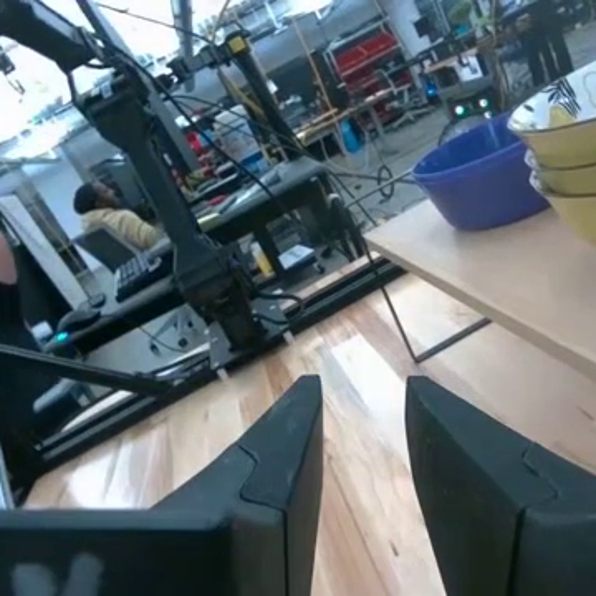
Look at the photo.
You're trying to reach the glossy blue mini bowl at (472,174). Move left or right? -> right
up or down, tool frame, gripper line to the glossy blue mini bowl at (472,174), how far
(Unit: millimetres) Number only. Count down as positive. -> -10
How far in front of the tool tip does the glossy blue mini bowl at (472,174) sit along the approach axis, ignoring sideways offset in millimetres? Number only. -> 258
